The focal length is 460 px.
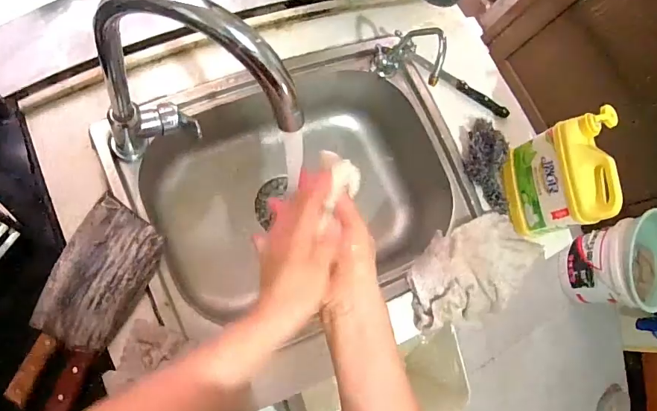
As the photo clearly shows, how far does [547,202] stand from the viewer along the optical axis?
0.637 meters

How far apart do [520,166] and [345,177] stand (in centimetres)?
37.8

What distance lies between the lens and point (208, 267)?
713 mm

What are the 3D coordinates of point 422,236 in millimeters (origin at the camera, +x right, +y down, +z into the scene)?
(166, 49, 796)

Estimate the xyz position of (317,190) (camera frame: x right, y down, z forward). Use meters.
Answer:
(-0.010, -0.014, 0.436)

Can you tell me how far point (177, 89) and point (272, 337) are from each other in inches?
16.64

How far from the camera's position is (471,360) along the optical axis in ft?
5.014

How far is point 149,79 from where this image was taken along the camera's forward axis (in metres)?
0.622

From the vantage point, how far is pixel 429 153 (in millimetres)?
824

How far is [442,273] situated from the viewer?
62.3 centimetres

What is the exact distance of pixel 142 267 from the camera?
537 mm

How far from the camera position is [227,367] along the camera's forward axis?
1.128ft

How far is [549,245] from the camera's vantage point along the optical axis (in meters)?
0.747

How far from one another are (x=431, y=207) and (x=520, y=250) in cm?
17.8

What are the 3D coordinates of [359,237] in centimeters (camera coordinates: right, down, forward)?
(2.8, 2.8, 42.2)
